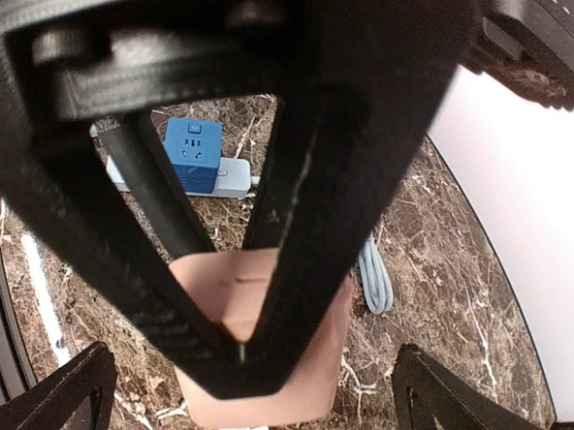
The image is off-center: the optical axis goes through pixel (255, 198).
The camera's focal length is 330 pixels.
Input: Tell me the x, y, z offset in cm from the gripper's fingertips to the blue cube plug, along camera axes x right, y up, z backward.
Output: (-6.3, 11.0, -24.1)
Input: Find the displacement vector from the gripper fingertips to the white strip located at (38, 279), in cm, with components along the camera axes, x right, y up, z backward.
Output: (-24.2, -3.9, -21.7)
